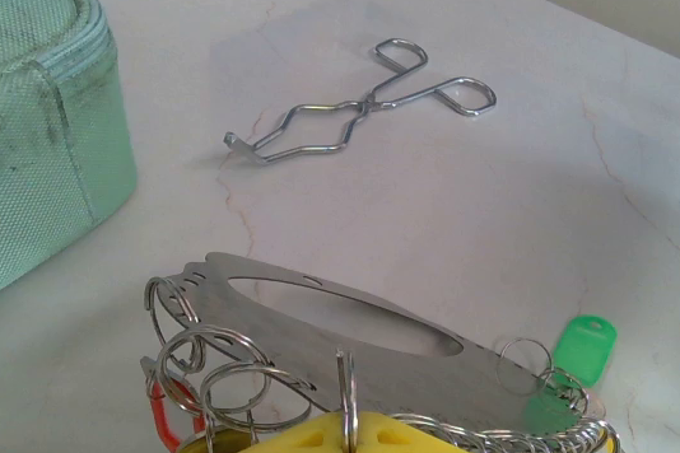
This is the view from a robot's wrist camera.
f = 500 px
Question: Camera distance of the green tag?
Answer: 244 mm

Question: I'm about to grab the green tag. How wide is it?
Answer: 24 mm

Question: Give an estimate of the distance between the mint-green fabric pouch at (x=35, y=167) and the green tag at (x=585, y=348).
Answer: 255 mm

